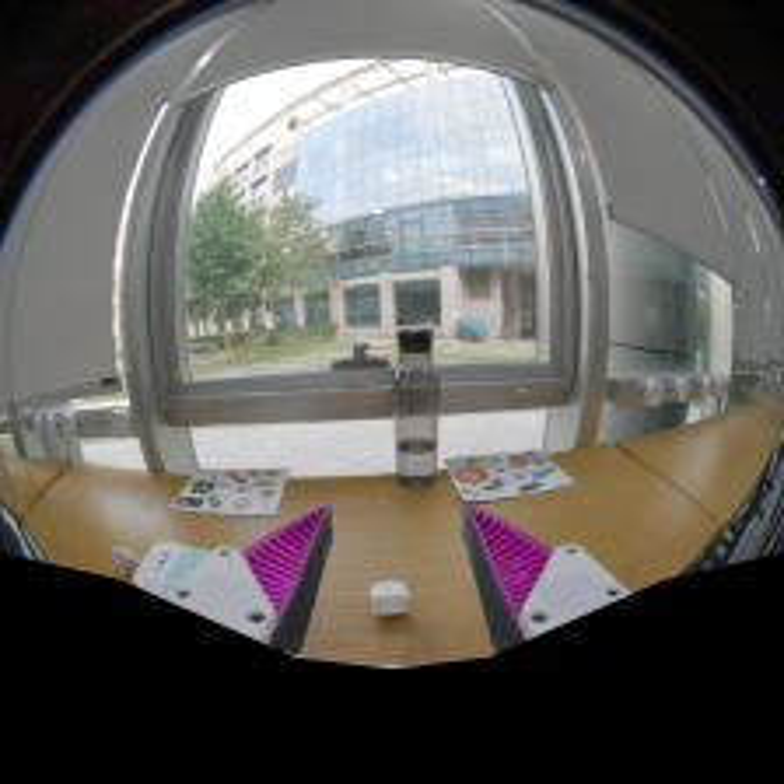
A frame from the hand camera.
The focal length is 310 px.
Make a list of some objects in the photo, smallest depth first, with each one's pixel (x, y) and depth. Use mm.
- white power strip: [572, 586]; 68 mm
- clear water bottle: [414, 383]; 457 mm
- white sticker sheet: [215, 491]; 457 mm
- white sticker sheet: [481, 477]; 500 mm

